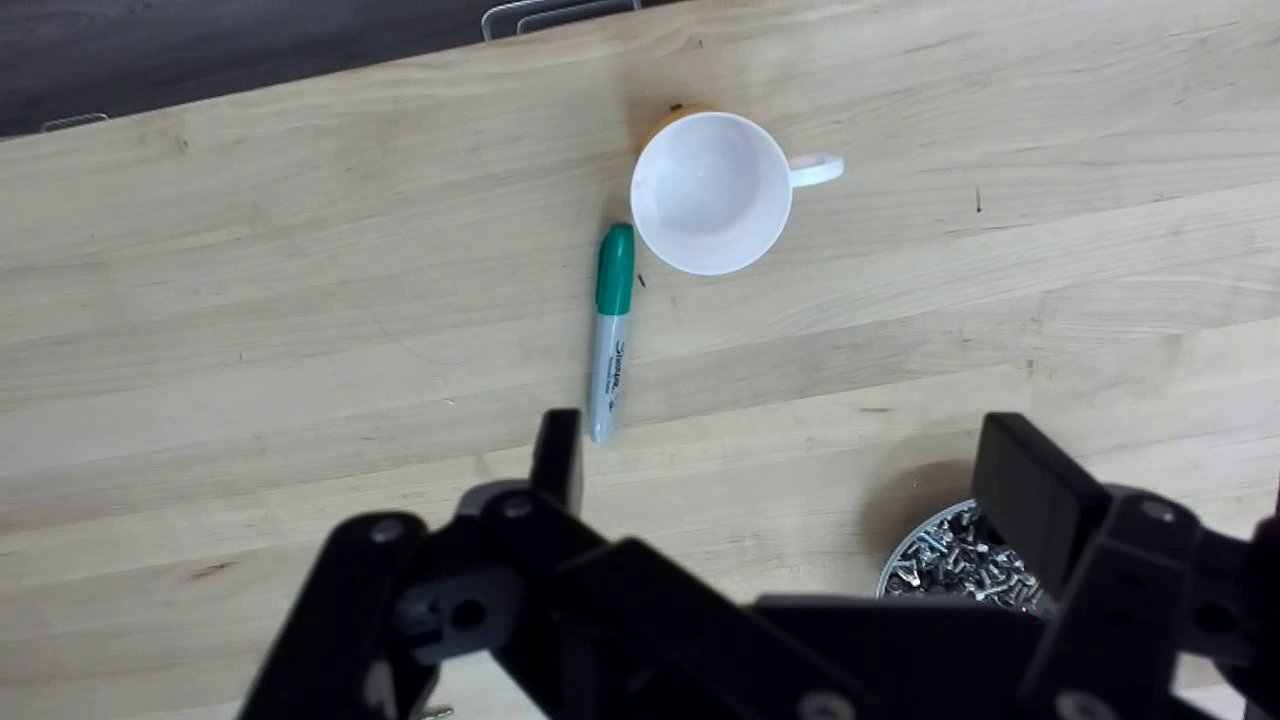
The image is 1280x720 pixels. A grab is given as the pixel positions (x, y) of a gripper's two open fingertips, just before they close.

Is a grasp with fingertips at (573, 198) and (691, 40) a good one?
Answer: No

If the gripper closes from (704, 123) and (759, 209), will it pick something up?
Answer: No

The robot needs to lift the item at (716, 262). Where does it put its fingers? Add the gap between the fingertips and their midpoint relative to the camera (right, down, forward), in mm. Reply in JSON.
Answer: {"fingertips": [[664, 270], [785, 127]], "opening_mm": 90, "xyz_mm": [39, -79, 360]}

